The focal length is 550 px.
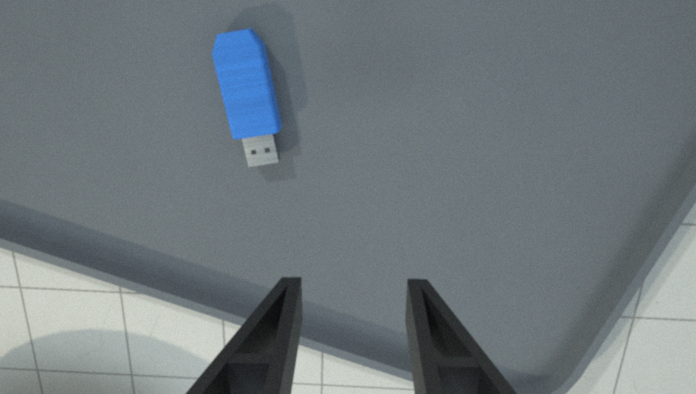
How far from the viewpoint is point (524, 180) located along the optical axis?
21.7cm

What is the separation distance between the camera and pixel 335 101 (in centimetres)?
20.8

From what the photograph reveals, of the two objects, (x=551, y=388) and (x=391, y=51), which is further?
(x=551, y=388)

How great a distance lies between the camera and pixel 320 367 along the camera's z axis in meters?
0.257

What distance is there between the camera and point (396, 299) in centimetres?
23.9

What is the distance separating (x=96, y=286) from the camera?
0.245 meters

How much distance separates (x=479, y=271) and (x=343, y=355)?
0.069 metres

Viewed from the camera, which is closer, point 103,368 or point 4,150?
point 4,150

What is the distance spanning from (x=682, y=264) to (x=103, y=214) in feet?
0.791

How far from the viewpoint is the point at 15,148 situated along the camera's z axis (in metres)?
0.220

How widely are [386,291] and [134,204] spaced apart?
0.111 metres

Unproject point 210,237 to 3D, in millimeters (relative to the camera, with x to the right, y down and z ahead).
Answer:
(-57, 17, 231)

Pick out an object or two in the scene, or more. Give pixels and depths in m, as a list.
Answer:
- plug (249,94): 0.199 m
- tray (373,168): 0.218 m

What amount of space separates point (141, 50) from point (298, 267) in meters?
0.105

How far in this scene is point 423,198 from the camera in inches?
8.71

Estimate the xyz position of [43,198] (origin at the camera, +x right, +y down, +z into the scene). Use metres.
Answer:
(-0.124, 0.001, 0.227)

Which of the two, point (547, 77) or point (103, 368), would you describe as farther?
point (103, 368)

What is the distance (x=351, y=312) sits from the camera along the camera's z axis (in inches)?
9.53
